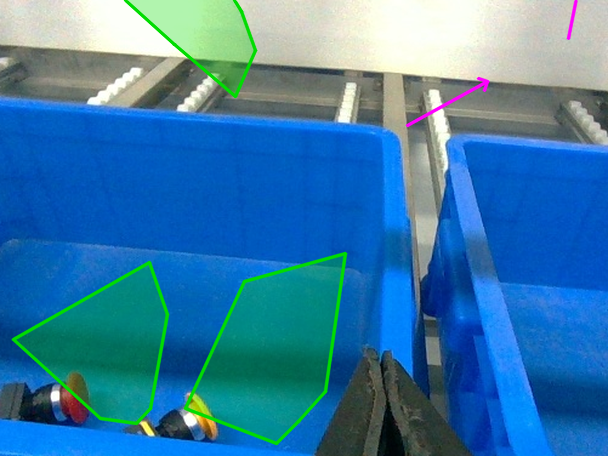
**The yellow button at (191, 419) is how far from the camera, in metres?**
approx. 0.34 m

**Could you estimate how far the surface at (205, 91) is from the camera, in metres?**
approx. 0.97 m

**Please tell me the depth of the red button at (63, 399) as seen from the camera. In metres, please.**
approx. 0.35 m

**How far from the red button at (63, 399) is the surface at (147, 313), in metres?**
approx. 0.12 m

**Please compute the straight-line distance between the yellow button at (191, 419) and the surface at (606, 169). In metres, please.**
approx. 0.40 m

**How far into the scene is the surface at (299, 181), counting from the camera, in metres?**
approx. 0.45 m

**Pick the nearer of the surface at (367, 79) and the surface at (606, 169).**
the surface at (606, 169)

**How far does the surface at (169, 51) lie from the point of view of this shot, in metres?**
approx. 1.05 m

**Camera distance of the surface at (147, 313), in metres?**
approx. 0.47 m

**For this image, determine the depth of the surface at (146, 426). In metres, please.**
approx. 0.32 m

